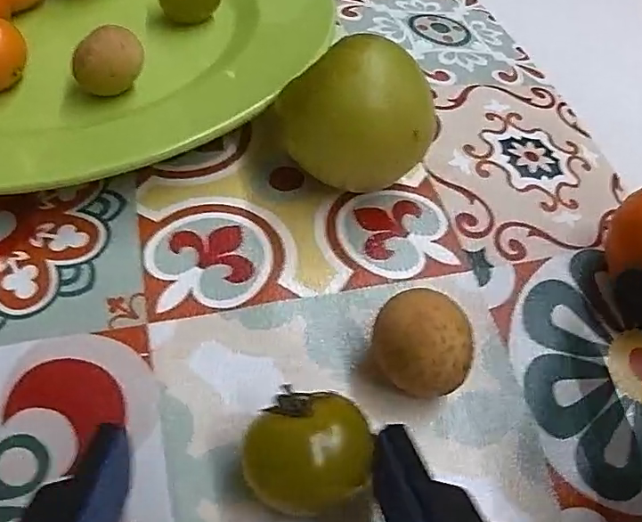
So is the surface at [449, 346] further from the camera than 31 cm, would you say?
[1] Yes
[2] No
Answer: 2
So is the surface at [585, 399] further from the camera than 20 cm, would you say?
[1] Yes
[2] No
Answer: 2
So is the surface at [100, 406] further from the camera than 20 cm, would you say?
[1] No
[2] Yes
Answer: 1
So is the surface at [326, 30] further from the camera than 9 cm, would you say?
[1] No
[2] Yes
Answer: 2
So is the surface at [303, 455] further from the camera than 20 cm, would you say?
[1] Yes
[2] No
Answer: 2
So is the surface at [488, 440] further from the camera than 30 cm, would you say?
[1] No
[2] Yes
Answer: 1
